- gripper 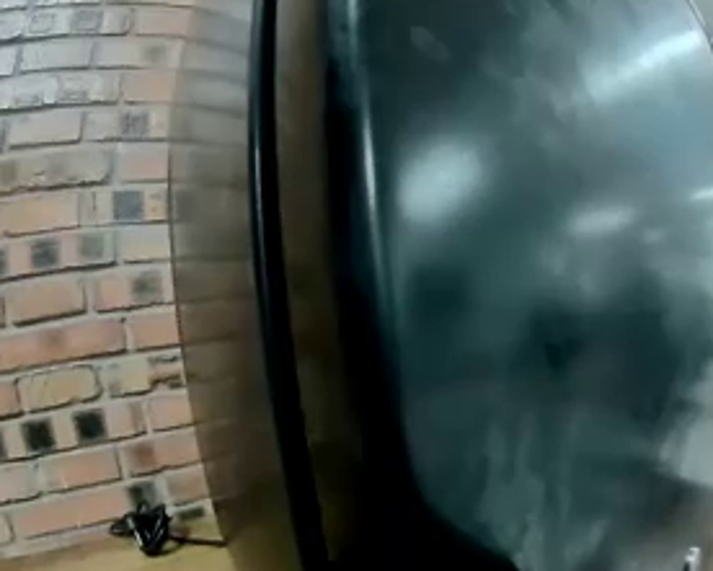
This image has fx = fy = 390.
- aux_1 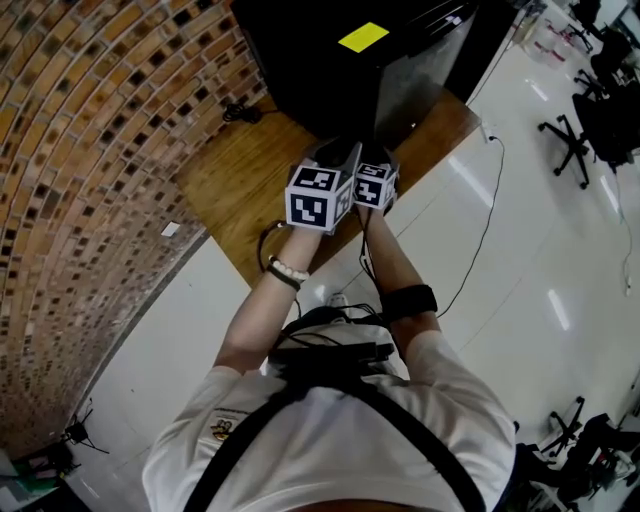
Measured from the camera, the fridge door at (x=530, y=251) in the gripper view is 9cm away.
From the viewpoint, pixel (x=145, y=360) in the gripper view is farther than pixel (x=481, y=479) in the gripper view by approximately 49cm.
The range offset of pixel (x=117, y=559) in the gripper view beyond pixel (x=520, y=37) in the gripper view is 28cm.
